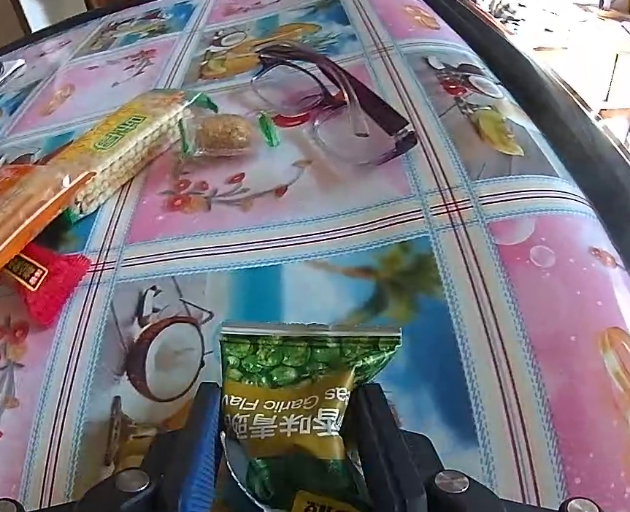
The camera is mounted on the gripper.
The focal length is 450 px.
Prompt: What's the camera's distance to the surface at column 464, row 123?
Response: 20.1 centimetres

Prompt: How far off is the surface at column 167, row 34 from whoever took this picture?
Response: 38.0 centimetres

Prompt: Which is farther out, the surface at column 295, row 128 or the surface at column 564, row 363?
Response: The surface at column 295, row 128

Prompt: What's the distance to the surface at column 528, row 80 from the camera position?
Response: 23.9 centimetres

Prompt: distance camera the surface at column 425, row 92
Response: 22.3 centimetres

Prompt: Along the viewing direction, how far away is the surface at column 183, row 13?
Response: 42.4 centimetres

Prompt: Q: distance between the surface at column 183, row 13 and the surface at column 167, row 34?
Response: 6.7 centimetres

